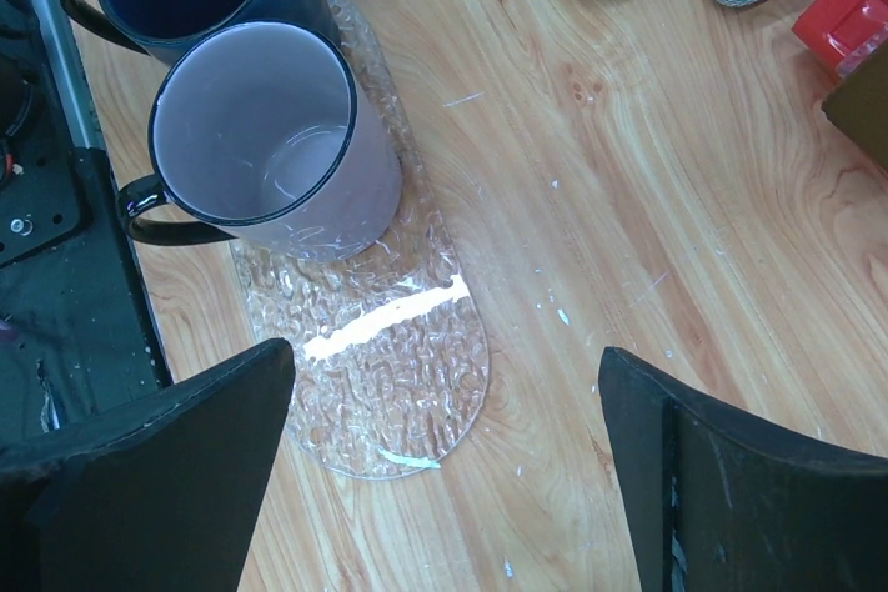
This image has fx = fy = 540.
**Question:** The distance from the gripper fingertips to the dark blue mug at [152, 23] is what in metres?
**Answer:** 0.232 metres.

